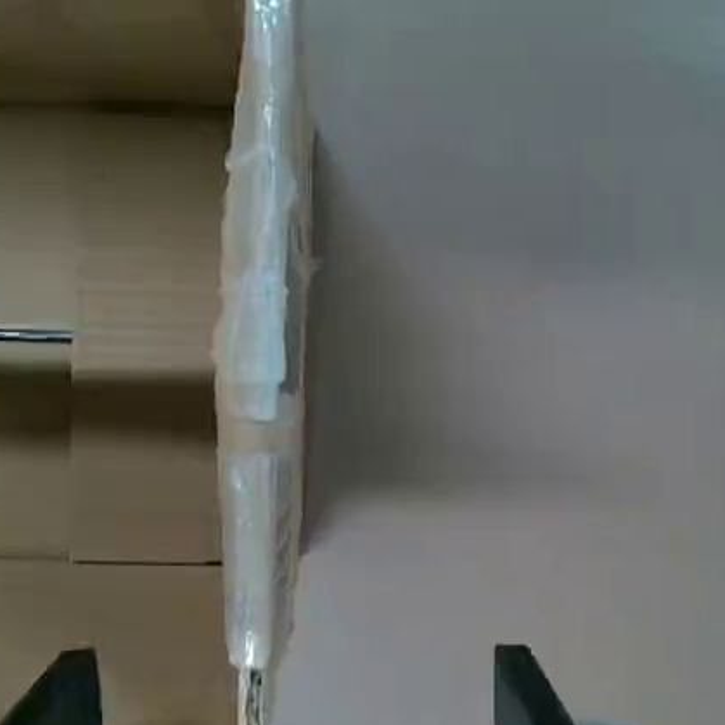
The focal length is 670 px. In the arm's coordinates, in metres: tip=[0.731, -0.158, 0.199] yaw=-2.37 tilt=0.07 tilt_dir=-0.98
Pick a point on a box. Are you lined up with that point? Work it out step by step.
Box: pixel (9, 457)
Spot straight below the gripper: (320, 507)
Offset right in the image ≈ -0.157 m
Offset up in the image ≈ 0.027 m
Image right, in the arm's axes = (cos(yaw), sin(yaw)) = (cos(-2.37), sin(-2.37)) = (-0.717, -0.697)
Image up, in the arm's axes = (-sin(yaw), cos(yaw)) = (0.697, -0.717)
Move = offset right × image right + offset up × image up = -0.157 × (-0.717, -0.697) + 0.027 × (0.697, -0.717) = (0.131, 0.090) m
Target = tip + move = (0.731, -0.158) + (0.131, 0.090) = (0.862, -0.068) m
Length of the move = √(0.131² + 0.090²) = 0.159 m
Lined up (within 0.02 m)? 0.159 ≥ 0.02, so no
